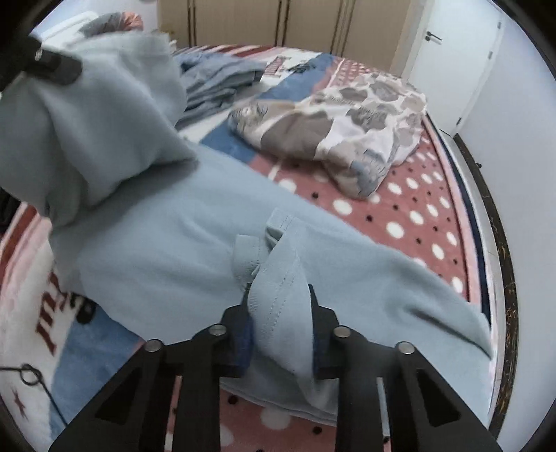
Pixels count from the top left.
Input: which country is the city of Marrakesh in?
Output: Morocco
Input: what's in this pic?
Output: A grey-blue garment spread out on a bed with a patterned cover, with dark gripper fingers at the bottom and more clothes further back.
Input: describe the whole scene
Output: Dark gripper fingers reach in from the bottom over a grey-blue piece of clothing on a bed. The bed cover has red dotted and blue areas, with a mottled light grey and brown cloth and a blue-grey folded one towards the back. Grey fabric is raised up at the left, and there's a pale door and floor at the upper right.
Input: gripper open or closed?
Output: Partly open, fabric between the fingers
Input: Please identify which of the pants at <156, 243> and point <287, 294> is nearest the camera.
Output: point <287, 294>
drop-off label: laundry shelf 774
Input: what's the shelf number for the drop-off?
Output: It's shelf 774.
